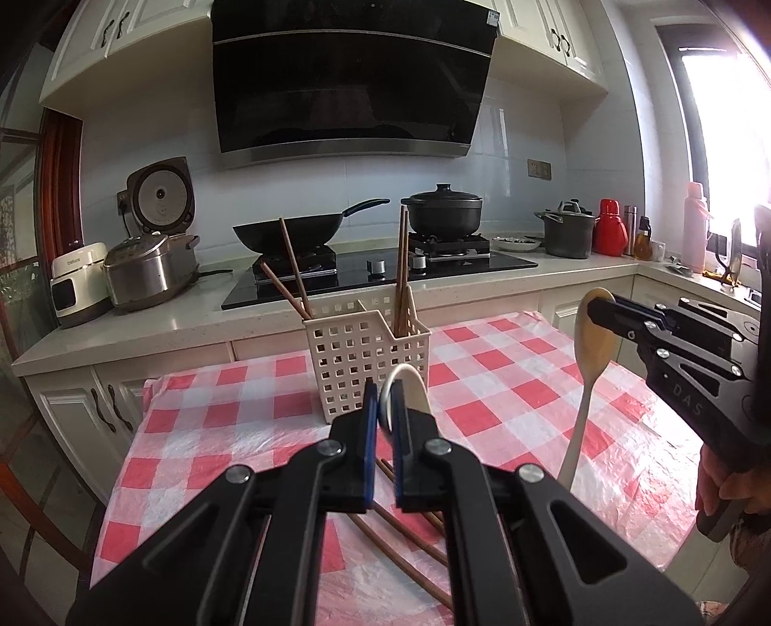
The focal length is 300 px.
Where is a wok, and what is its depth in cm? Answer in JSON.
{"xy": [312, 231], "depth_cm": 68.1}
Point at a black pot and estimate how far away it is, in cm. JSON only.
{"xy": [445, 214], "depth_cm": 77.5}
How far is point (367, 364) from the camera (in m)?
0.346
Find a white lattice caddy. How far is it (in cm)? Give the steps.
Pixel: (354, 346)
Edge pixels: (313, 362), (429, 336)
Size in the image = sqrt((429 - 313)^2 + (362 - 336)^2) = 119 px
Physical size ≈ 14.0 cm
Distance from the camera = focal length * physical size / size in the image = 300 * 14.0 / 119 = 35.3 cm
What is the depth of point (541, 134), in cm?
116.5
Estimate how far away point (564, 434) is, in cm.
30.0
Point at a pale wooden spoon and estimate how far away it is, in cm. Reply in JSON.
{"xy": [595, 342], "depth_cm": 16.3}
